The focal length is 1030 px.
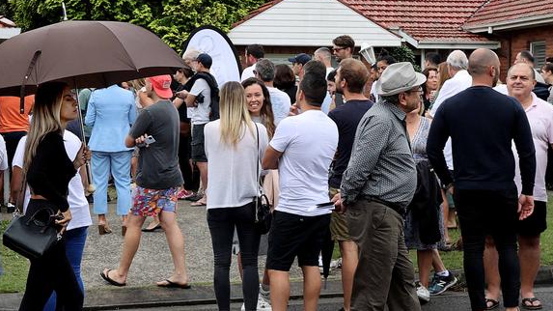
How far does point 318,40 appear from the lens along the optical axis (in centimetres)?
2547

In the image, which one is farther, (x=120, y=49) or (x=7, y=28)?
(x=7, y=28)

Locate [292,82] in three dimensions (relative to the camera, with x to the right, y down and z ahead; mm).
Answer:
(161, -730, 10348)

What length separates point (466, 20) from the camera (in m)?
29.1

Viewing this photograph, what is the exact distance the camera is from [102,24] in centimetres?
639

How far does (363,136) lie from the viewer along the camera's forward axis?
6.80 metres

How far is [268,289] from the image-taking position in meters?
8.70

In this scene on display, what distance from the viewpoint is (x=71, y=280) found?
623 cm

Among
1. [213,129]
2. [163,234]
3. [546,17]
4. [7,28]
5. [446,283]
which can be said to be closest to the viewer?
[213,129]

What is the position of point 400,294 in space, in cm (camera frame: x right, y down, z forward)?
(80, 89, 680)

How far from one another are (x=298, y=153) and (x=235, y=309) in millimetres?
2080

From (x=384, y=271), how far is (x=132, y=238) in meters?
2.91

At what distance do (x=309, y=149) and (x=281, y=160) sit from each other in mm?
220

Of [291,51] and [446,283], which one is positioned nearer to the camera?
[446,283]

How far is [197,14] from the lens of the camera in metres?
25.1

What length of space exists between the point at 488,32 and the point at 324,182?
70.3 feet

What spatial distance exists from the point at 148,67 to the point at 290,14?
19.3 metres

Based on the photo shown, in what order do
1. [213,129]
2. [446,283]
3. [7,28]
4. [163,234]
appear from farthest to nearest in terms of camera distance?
[7,28], [163,234], [446,283], [213,129]

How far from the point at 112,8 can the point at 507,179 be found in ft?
61.5

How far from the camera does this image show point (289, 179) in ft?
23.4

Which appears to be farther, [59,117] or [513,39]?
[513,39]

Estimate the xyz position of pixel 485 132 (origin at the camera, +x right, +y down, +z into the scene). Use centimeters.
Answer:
(149, -17, 751)

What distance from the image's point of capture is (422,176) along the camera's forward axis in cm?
822
